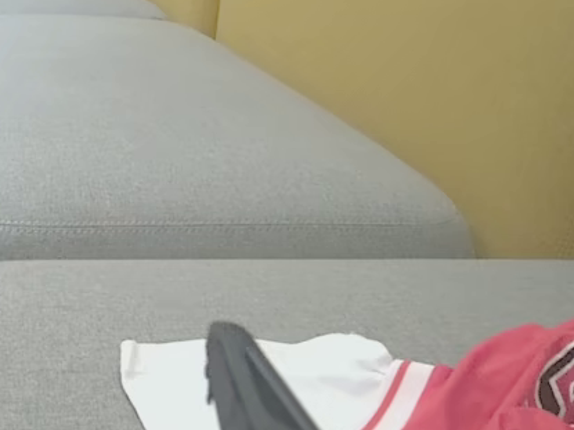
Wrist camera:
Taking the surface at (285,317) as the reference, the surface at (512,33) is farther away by 40 centimetres.
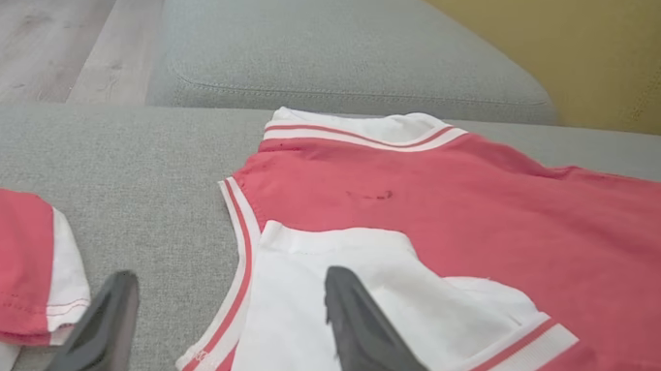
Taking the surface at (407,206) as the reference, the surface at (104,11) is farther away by 162 centimetres.
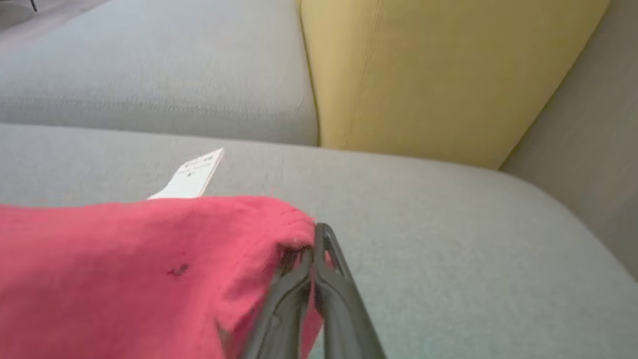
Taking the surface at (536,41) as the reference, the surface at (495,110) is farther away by 6 centimetres.
